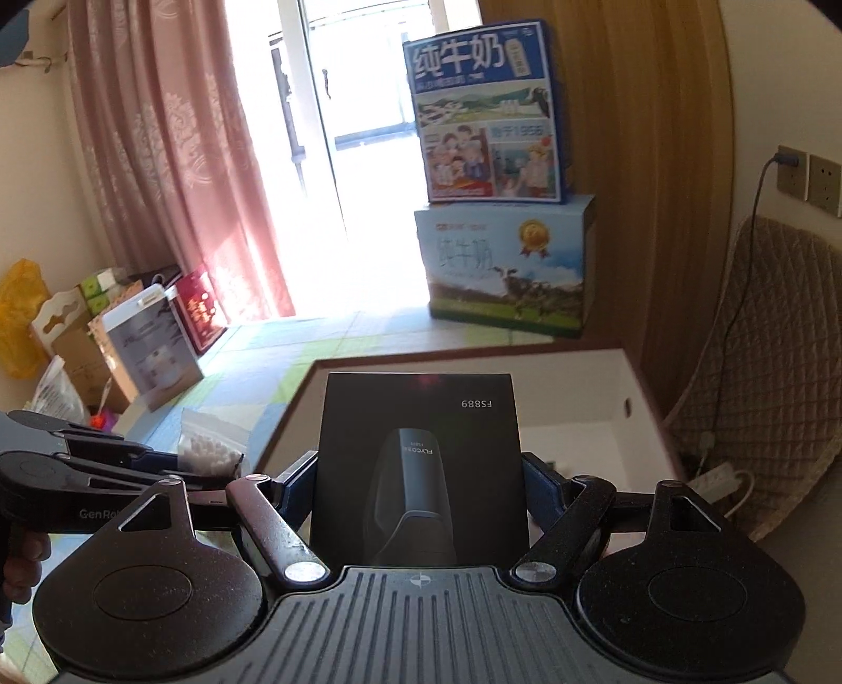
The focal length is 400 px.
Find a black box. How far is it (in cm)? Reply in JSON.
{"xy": [419, 476], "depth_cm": 11.7}
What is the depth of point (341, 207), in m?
1.614
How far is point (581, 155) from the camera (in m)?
0.561
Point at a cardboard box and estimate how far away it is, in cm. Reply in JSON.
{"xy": [498, 264], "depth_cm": 55.8}
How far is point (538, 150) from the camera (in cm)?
45.9
